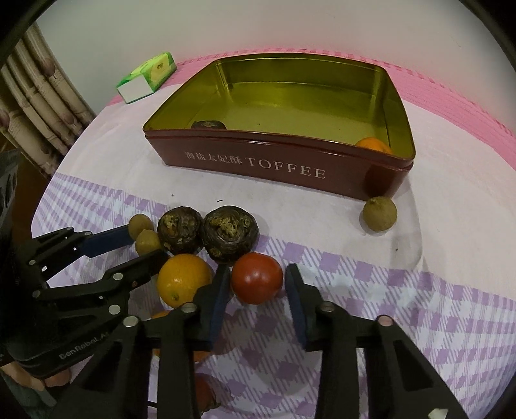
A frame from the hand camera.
[INFO] depth reading for the lone longan: 0.113 m
[INFO] estimated width of the red tomato: 0.030 m
[INFO] viewer distance to the cloth-covered desk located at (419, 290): 0.097 m
[INFO] closer one (the orange fruit, the toffee tin): The orange fruit
[INFO] farther one between the red tomato and the green carton: The green carton
